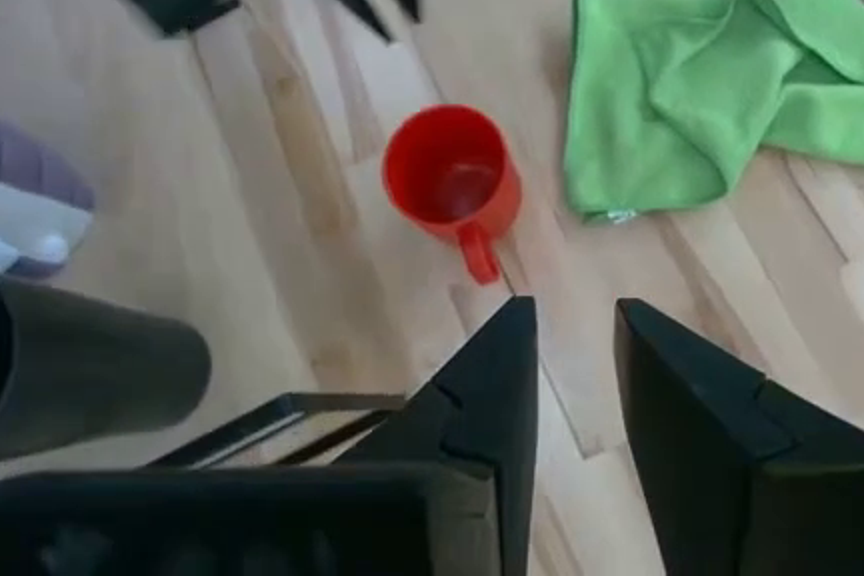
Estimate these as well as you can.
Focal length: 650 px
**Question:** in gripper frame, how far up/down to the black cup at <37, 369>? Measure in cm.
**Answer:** The TCP, moving up or down in gripper coordinates to center on the black cup at <37, 369>, needs to go 8.1 cm down.

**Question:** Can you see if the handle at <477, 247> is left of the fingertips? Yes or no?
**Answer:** yes

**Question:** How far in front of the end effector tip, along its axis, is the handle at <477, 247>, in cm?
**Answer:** The axial distance from the jaws to the handle at <477, 247> is 31.8 cm.

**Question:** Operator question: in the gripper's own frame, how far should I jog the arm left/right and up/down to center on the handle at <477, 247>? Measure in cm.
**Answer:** The in-plane displacement from the gripper axis to the handle at <477, 247> amounts to 4.8 cm left and 12.3 cm down.

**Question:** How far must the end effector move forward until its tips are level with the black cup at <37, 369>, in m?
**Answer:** Along the gripper's pointing direction, the black cup at <37, 369> lies ahead of the fingertips by 0.106 m.

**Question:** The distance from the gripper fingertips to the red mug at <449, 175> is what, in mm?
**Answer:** The distance from the fingertips to the red mug at <449, 175> is 416 mm.

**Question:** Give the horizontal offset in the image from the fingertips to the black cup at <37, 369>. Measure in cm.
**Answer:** The arm's lateral step to align the jaws with the black cup at <37, 369> is 19.3 cm left.

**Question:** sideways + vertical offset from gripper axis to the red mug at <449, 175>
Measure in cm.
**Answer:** To center the red mug at <449, 175> on the tool axis, the gripper moves 7.5 cm left and 9.6 cm down.

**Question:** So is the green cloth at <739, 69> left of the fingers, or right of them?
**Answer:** The green cloth at <739, 69> is positioned to the gripper's right.

